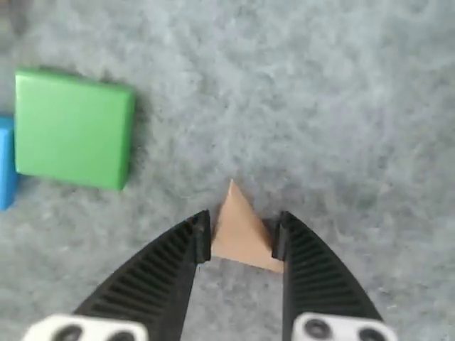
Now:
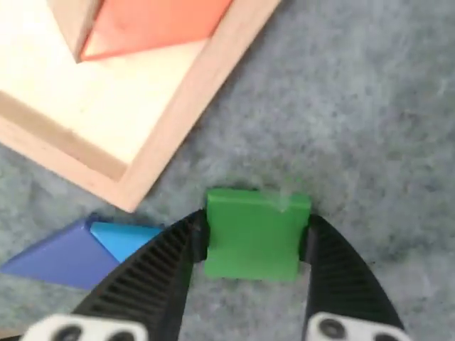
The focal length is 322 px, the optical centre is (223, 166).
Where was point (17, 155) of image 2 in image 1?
out of view
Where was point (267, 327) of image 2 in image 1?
[101, 256]
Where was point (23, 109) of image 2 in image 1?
out of view
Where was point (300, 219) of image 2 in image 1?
[122, 115]
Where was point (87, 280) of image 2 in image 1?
out of view
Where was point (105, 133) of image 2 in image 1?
out of view
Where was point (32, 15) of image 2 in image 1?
out of view
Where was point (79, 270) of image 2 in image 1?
out of view
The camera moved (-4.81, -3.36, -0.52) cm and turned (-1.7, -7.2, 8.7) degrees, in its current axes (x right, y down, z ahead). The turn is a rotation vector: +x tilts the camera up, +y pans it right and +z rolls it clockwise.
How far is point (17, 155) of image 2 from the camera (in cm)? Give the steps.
In image 1: out of view, so can't triangulate
Estimated depth ~ 11.3 cm
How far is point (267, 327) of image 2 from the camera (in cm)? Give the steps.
In image 1: (101, 256)
Lens distortion: small
Without the rotation = (101, 256) rotated by (1.7, 7.2, -8.7) degrees = (159, 256)
Shift in x = 159 - 267 = -108 px
Pixels from centre = 159 - 223 = -64 px
Depth = (focal length * move right - pixels from centre * move ahead) / shift = (322 * (-4.81) - (-64) * (-0.52)) / (-108) = (-1548.82 - 33.28) / (-108) = -1582.1 / (-108) = 14.6 cm
